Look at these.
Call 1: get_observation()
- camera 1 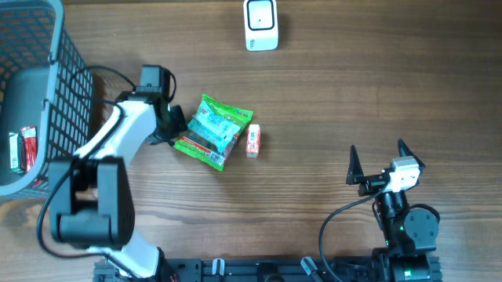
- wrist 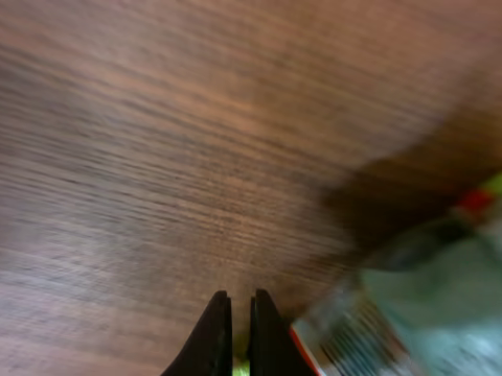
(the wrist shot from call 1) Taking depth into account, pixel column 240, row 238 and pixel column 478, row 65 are 3 inches apart.
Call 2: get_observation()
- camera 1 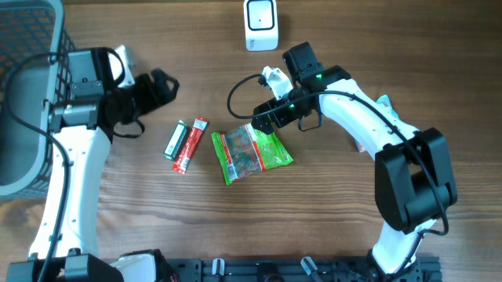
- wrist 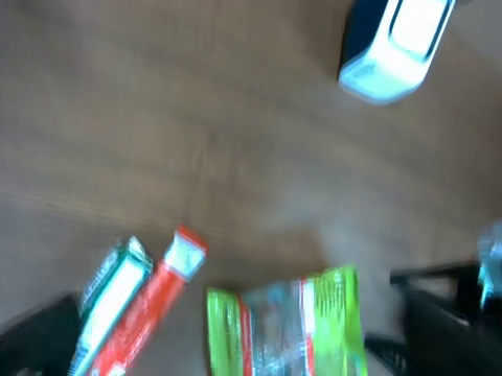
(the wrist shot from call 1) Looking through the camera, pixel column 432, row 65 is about 4 inches away.
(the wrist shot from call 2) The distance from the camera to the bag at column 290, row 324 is 14 inches.
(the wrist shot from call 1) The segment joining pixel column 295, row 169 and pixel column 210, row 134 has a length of 1 inch.
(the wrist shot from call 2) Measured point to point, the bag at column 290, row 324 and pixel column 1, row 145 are 12 inches apart.
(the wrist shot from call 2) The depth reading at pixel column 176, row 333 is 11 inches.
